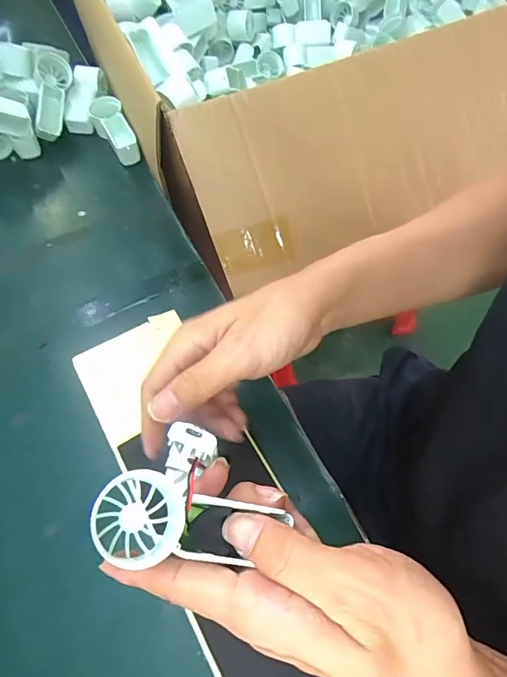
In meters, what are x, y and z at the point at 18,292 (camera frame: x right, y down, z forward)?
(-0.245, -0.048, 0.452)

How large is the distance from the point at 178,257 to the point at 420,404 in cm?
31.7

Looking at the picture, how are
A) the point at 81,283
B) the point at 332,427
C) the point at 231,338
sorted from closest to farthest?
the point at 231,338 < the point at 81,283 < the point at 332,427

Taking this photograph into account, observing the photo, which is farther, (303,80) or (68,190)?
(68,190)

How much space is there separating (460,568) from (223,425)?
8.67 inches

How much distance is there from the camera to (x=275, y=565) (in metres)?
0.18

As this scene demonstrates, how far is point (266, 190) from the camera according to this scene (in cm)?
44.4

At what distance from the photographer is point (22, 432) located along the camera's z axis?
1.261 ft

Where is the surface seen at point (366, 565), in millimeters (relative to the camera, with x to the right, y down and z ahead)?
(46, 91, 174)

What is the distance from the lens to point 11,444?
38.0 centimetres

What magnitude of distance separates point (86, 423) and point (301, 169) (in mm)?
327

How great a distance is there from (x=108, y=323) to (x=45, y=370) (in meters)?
0.07

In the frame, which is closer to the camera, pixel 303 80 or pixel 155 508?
pixel 155 508

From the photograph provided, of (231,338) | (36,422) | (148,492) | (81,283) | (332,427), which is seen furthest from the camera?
(332,427)

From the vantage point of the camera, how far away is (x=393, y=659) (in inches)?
6.61

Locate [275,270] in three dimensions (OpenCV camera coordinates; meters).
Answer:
(0.023, -0.070, 0.446)

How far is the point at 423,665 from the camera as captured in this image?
6.73 inches

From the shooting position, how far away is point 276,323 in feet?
0.84

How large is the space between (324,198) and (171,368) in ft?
0.93

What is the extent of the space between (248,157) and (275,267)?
0.11 meters

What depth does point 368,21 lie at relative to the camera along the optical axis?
0.79 metres

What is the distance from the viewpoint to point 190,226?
468 mm

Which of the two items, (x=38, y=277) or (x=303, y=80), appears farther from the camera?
(x=38, y=277)
